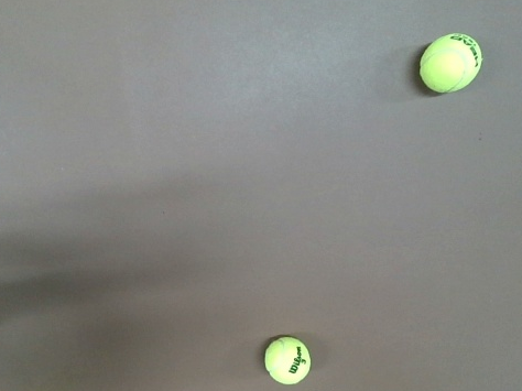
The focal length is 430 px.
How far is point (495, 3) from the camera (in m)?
0.53
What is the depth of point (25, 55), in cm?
56.3
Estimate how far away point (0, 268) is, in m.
0.65
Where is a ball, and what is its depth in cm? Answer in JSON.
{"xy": [450, 62], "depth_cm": 50.5}
